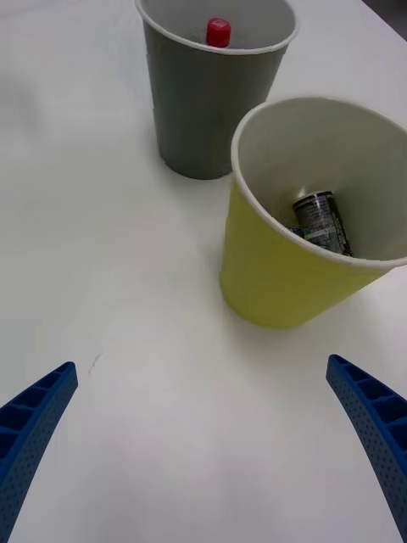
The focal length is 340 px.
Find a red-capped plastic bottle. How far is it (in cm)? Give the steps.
Pixel: (218, 32)
Edges: (207, 32), (230, 34)
Span in the image = √((230 - 207)² + (34 - 32)²) = 23 px
Real span ≈ 3.0 cm
Distance from the camera = focal length · real span / span in the image = 340 · 3.0 / 23 = 44.3 cm
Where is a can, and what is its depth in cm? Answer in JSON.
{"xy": [322, 222], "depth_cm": 40.2}
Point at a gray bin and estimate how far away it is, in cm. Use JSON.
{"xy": [204, 103], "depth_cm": 43.9}
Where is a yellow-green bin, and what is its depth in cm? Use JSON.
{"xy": [279, 272], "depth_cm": 30.8}
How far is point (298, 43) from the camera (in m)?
0.83
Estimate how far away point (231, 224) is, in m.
0.34
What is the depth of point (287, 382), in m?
0.42
